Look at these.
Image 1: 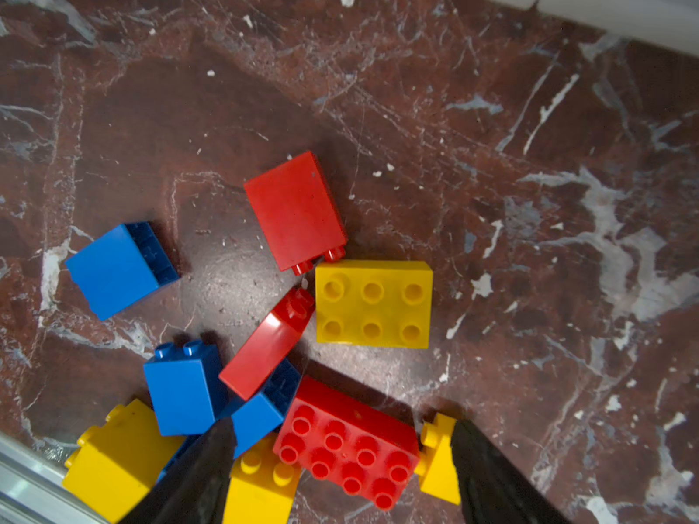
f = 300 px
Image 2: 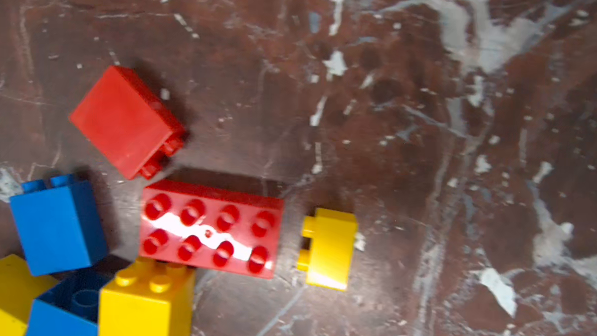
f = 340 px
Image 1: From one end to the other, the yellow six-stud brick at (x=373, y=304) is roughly 4.8 centimetres.
